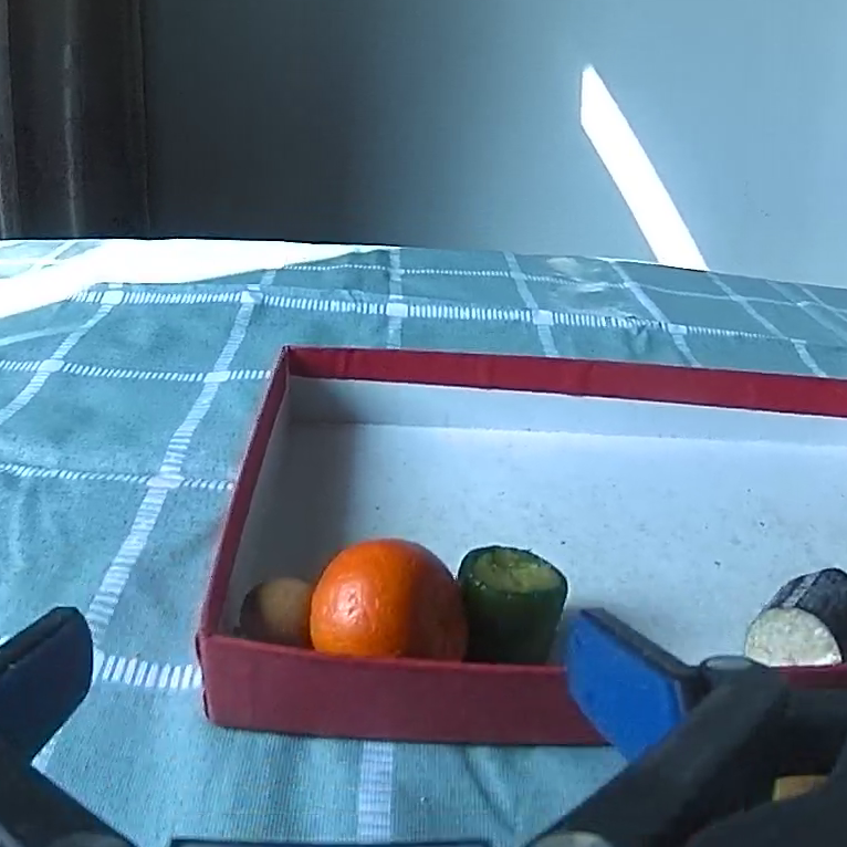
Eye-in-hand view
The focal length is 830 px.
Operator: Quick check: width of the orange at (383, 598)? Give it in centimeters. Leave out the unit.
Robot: 3.8
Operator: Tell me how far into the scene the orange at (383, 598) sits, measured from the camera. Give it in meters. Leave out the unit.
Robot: 0.195
